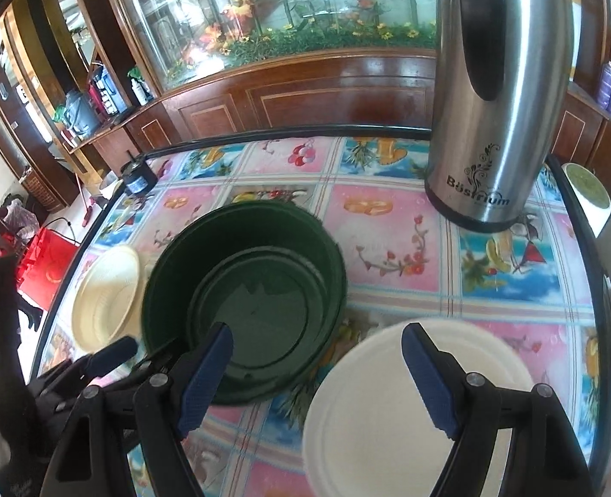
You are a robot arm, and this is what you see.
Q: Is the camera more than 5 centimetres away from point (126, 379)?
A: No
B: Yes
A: B: Yes
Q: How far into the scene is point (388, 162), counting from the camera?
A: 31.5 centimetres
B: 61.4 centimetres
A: A: 31.5 centimetres
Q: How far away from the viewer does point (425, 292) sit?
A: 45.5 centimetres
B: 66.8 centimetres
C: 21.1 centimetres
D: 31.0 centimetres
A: C: 21.1 centimetres
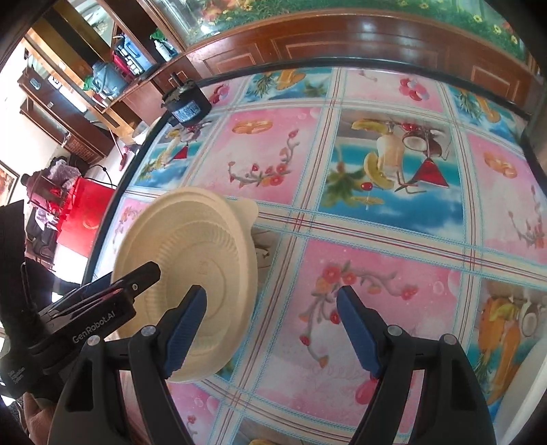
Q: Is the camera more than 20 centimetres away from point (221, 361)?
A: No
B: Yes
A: A: No
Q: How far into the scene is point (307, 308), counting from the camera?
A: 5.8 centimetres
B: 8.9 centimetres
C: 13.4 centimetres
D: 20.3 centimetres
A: C: 13.4 centimetres
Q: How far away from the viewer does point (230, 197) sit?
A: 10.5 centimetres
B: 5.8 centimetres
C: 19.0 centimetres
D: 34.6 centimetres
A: C: 19.0 centimetres
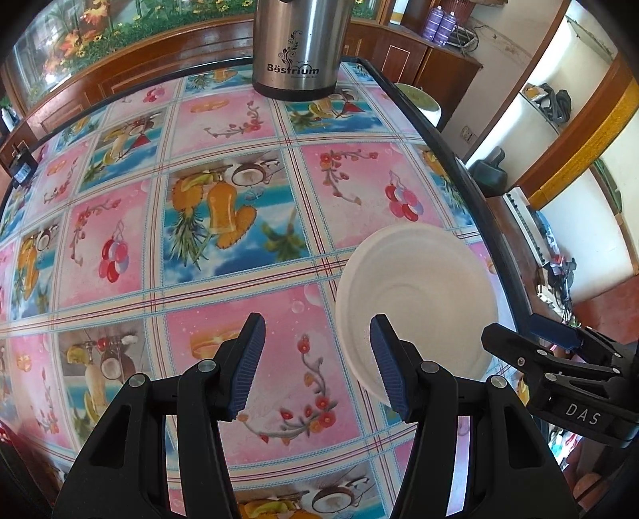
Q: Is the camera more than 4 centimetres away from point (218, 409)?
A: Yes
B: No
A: A: Yes
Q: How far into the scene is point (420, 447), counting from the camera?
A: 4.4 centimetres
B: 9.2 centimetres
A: A: 4.4 centimetres
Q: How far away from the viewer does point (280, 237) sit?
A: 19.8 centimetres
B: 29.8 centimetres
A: A: 19.8 centimetres
